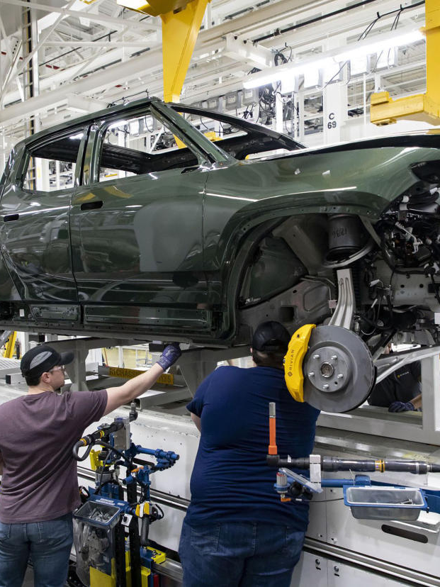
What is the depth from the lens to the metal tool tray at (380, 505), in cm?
158.6
